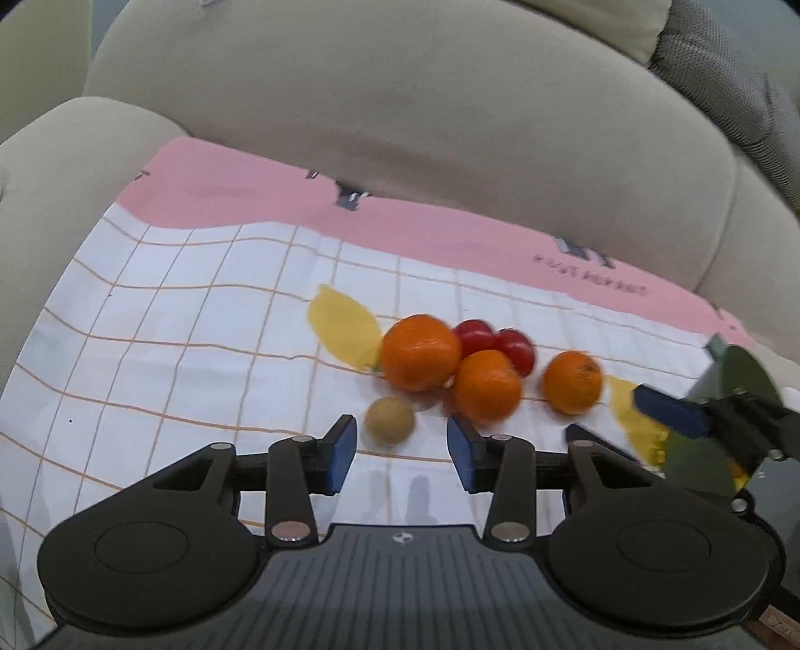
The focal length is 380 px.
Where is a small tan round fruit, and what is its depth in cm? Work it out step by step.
Position in the image: (389, 420)
Edges: (365, 431), (415, 411)
Apparent span = √((415 - 365)² + (431 - 411)²) = 54 px
Physical span ≈ 2.9 cm
Distance from the camera = focal length · physical span / apparent span = 380 · 2.9 / 54 = 20.4 cm
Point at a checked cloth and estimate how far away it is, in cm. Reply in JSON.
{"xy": [200, 325], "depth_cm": 21.9}
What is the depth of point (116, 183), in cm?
25.5
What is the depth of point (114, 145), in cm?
26.5
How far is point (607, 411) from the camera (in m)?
0.254
